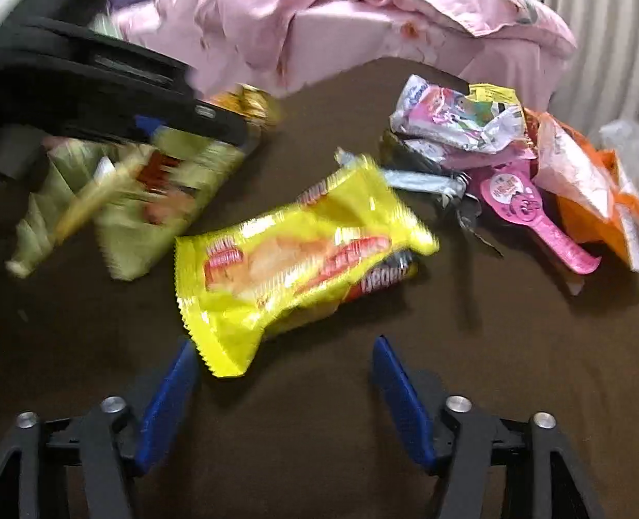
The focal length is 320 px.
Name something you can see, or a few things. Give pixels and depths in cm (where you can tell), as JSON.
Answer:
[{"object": "bright yellow snack packet", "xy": [300, 254], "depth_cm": 13.7}, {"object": "pink toy packet", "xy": [533, 208], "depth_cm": 17.8}, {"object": "orange bag", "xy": [595, 192]}]

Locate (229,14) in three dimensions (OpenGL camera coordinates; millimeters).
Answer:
(-157, 472, -463)

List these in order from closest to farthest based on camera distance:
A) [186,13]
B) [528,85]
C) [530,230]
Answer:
[530,230] < [528,85] < [186,13]

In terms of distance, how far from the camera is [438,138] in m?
0.198

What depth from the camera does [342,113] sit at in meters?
0.257

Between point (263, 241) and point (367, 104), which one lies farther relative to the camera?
point (367, 104)

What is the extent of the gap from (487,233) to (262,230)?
0.459 ft

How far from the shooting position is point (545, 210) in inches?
7.30

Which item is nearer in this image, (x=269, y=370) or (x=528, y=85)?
(x=269, y=370)

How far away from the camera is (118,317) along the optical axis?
0.133 m

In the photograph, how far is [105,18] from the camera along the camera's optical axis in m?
0.916

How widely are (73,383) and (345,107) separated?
287 millimetres

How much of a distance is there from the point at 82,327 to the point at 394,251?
156mm

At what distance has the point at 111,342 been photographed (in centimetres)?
12.5

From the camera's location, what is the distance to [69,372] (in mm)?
112

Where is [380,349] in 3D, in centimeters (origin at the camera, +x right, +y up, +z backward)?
(2.3, -3.3, -11.6)

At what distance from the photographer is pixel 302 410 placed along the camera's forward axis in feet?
0.385

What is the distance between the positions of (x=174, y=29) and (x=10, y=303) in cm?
99.7
